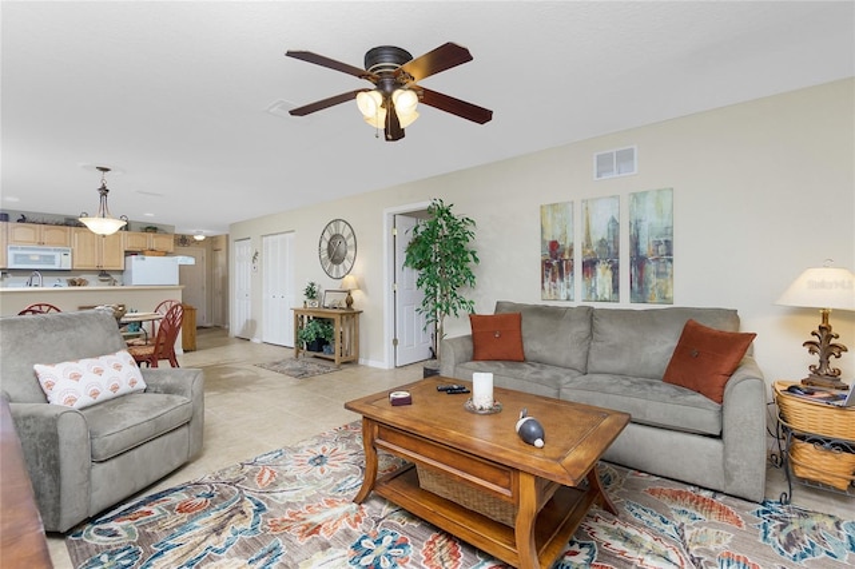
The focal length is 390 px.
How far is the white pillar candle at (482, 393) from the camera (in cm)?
195.8
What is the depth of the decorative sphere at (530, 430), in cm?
158.4
